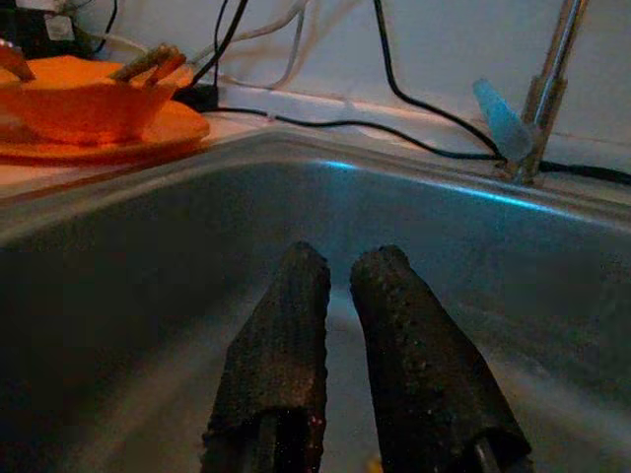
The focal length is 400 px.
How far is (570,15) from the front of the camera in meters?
0.302

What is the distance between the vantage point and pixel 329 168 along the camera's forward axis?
1.281 feet

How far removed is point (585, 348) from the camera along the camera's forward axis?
0.327 metres

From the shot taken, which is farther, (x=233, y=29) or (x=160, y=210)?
(x=233, y=29)

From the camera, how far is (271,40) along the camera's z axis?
483 mm

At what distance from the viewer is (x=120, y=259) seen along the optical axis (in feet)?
0.936

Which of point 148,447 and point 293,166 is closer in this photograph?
point 148,447

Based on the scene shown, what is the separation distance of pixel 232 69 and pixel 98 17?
28.3cm

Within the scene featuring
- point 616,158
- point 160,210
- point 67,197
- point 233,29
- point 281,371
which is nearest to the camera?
point 281,371

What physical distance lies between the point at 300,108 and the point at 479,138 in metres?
0.218

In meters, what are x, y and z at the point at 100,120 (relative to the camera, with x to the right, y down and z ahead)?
(-0.181, -0.095, 0.334)

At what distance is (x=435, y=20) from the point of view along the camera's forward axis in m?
0.388

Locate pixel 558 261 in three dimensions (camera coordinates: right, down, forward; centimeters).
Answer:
(20.2, 2.4, 32.0)

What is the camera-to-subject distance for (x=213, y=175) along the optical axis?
348mm

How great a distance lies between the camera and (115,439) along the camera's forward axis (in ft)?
0.940

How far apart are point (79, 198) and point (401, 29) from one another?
0.344 metres

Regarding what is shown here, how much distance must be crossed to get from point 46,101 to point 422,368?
35.0 cm
